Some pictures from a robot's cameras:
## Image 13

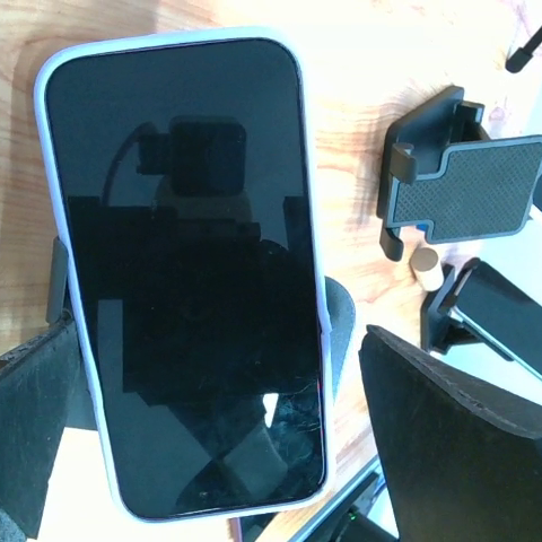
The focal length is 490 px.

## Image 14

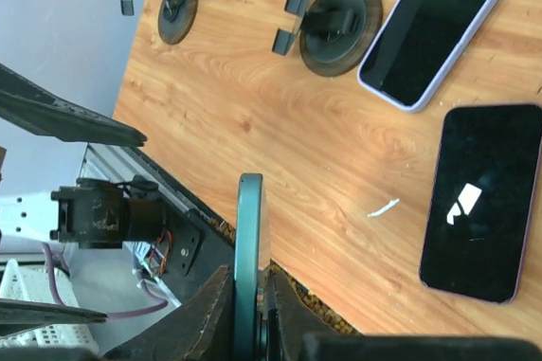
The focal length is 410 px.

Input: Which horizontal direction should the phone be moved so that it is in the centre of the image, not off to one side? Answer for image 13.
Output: right
